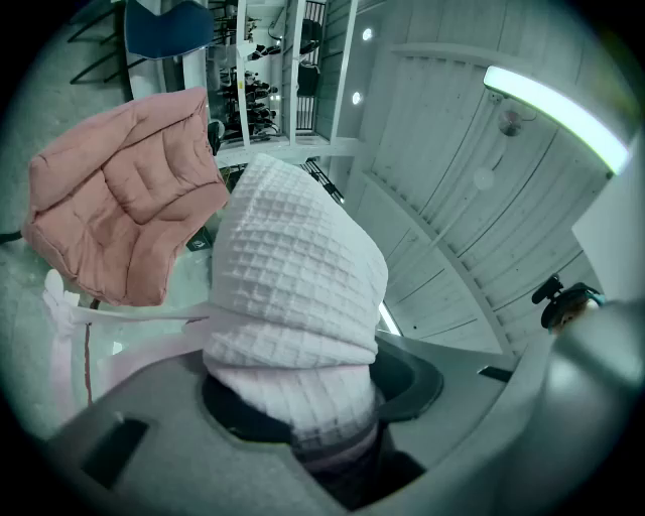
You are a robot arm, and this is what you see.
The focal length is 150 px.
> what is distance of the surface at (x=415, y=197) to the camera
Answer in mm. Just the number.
1660
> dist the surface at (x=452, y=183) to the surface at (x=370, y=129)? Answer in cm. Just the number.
132.8
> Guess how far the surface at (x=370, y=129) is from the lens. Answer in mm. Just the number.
1713
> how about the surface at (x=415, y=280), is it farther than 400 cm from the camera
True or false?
False
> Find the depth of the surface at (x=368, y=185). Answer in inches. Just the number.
92.8
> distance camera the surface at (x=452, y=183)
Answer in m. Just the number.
1.194
